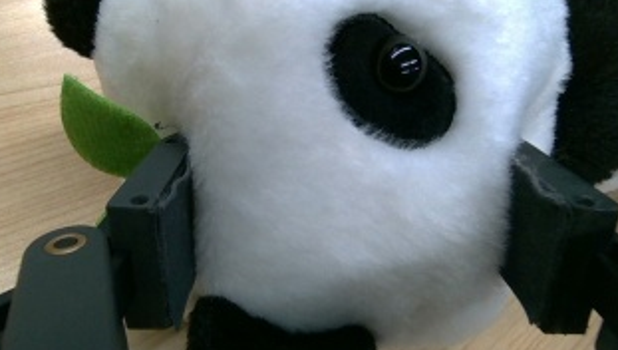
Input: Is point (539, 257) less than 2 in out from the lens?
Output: No.
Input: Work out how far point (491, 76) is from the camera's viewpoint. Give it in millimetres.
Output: 75 mm.
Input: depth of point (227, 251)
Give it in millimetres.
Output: 83 mm.
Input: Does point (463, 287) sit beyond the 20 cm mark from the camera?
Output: No.
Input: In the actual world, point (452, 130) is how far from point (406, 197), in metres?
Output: 0.018 m.
